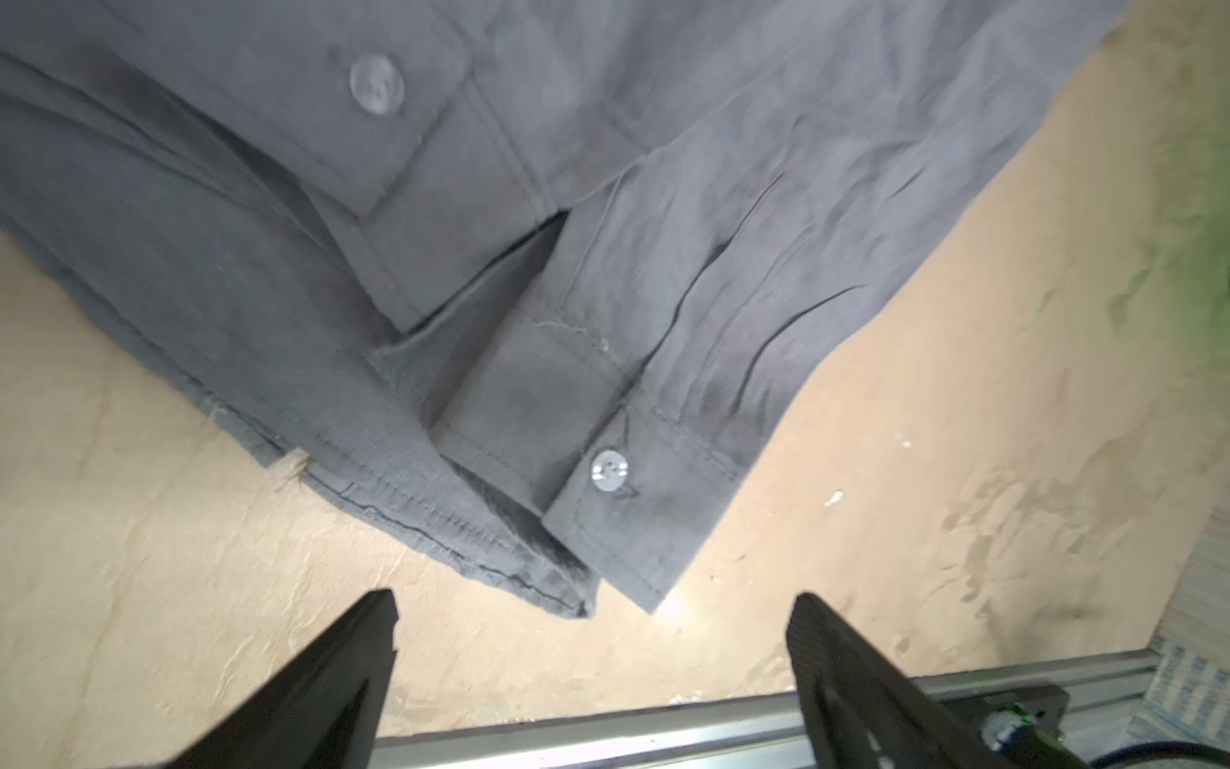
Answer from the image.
If arms enter from the left and right edges of the photo and the nearer arm always does the grasp, should the right arm take the button seen at [378, 86]?

No.

If this picture were projected onto a screen, which side would the button seen at [378, 86] be on for the audience in front: right or left?

Left.

